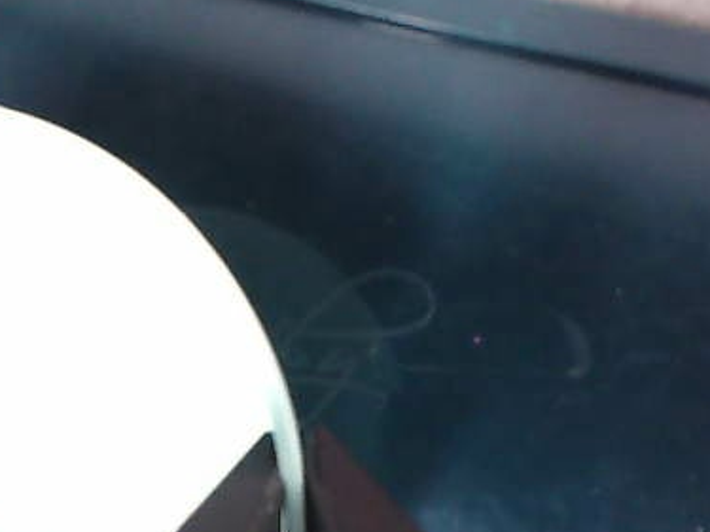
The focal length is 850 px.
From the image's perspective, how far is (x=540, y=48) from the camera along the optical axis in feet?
0.531

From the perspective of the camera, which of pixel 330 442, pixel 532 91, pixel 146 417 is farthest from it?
pixel 532 91

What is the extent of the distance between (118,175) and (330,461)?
0.148 ft

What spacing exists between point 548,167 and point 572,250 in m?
0.016

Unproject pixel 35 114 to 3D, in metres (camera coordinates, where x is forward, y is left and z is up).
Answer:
(0.179, 0.069, 0.033)

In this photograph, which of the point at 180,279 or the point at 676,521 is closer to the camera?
the point at 180,279

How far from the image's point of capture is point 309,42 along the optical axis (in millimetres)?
171

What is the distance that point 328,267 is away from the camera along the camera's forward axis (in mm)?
167

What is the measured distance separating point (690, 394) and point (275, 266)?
0.258ft

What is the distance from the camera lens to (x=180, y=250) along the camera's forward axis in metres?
0.103

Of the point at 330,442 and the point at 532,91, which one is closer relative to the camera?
the point at 330,442

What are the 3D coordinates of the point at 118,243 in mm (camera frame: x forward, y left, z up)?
(133, 37, 4)

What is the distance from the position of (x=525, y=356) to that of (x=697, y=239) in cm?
3.7

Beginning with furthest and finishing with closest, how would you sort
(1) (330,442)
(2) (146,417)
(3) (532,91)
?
1. (3) (532,91)
2. (2) (146,417)
3. (1) (330,442)

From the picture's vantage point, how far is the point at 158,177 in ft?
0.569

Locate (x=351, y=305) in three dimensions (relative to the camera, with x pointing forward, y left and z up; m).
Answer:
(0.165, 0.001, -0.008)

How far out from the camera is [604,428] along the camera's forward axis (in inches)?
6.20

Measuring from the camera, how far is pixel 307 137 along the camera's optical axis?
0.170 m

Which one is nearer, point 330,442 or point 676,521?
point 330,442

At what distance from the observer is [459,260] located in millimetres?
164

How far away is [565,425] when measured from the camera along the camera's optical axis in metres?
0.158

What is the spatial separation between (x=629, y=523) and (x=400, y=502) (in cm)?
4.0
